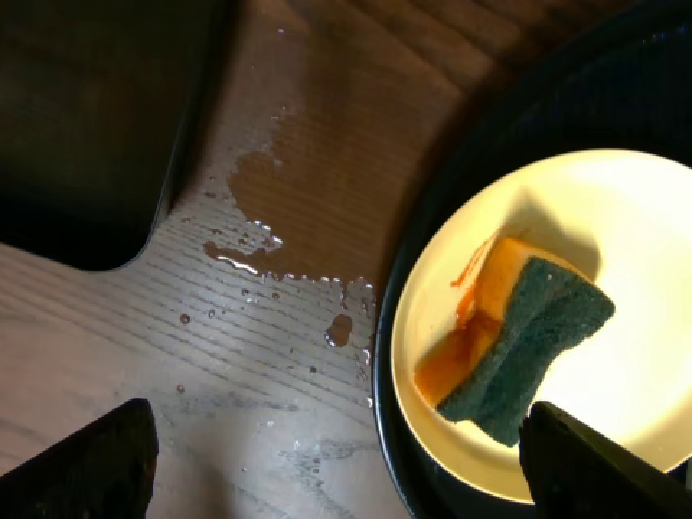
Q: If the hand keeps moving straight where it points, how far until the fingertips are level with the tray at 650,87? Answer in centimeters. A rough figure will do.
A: approximately 15 cm
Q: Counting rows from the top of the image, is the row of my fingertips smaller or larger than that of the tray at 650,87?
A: larger
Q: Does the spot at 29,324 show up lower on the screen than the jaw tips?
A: no
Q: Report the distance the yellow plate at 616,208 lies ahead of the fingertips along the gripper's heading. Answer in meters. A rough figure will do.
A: approximately 0.14 m
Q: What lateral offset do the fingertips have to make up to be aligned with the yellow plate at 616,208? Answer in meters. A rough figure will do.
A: right by 0.13 m
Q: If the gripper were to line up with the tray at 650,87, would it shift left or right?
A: right
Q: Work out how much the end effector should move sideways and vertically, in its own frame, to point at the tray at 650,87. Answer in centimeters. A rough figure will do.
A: right by 14 cm; up by 5 cm
